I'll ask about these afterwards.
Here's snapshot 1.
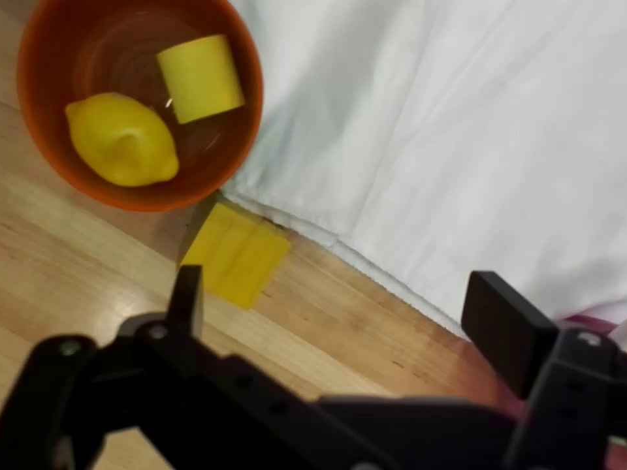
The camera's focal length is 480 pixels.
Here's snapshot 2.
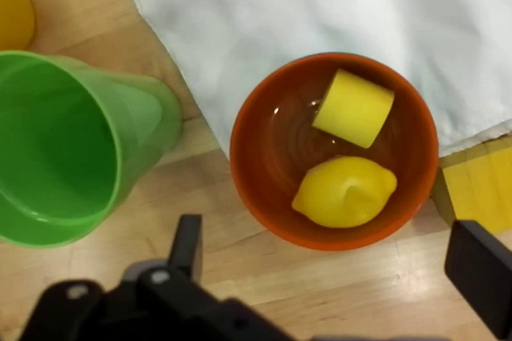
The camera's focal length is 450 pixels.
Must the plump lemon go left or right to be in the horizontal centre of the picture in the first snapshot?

Right.

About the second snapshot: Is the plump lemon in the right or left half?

Right.

